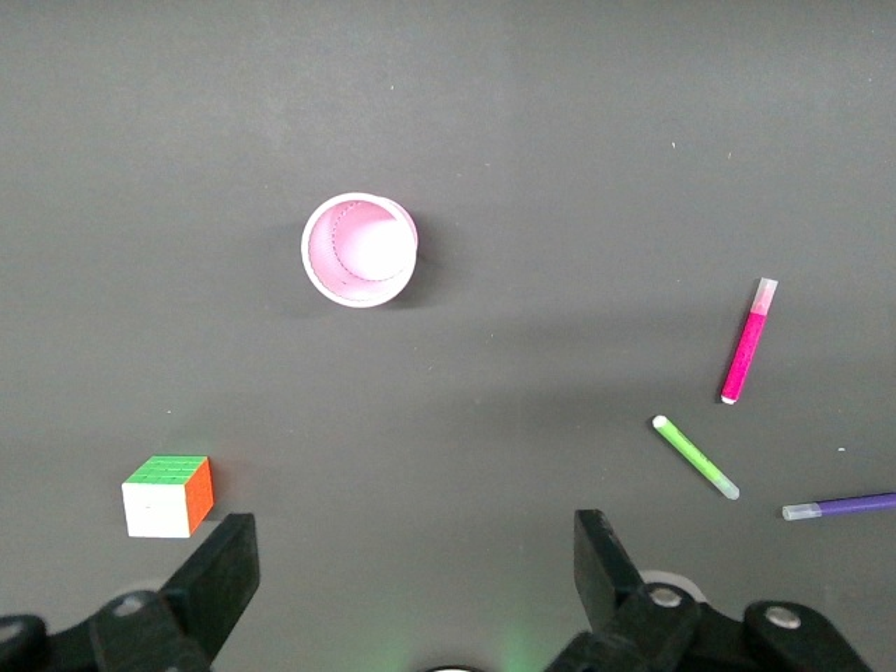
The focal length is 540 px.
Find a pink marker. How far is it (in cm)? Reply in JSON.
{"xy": [753, 325], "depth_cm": 54.1}
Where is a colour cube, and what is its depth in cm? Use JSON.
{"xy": [170, 497], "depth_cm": 53.0}
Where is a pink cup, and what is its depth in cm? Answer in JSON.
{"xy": [359, 238], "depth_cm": 51.6}
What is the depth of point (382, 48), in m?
0.477
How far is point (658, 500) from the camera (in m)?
0.601
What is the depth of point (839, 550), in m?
0.620
